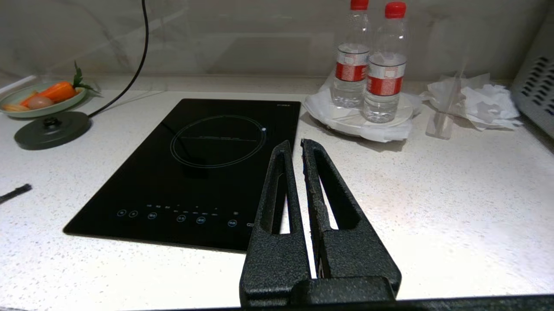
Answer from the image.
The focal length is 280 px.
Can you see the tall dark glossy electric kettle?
no
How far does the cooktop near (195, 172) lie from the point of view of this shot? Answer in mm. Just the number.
482
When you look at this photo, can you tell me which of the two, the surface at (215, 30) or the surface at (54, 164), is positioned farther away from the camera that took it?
surface at (215, 30)
